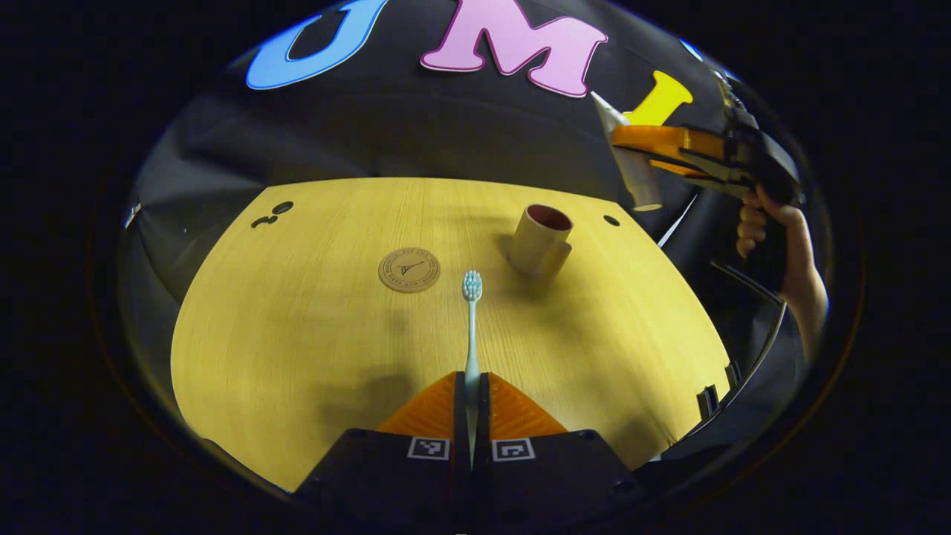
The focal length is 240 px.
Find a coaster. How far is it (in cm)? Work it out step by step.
Pixel: (409, 269)
Edge pixels: (378, 270), (440, 270)
Size in the image = 440 - 378 = 62 px
Physical size ~ 9.0 cm
Depth = focal length * physical size / size in the image = 240 * 9.0 / 62 = 34.8 cm
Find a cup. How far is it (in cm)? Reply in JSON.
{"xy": [541, 239], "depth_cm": 31.3}
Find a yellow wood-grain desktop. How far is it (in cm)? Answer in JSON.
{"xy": [296, 334], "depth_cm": 22.0}
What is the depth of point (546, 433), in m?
0.073
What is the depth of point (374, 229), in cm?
38.5
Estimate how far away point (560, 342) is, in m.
0.279
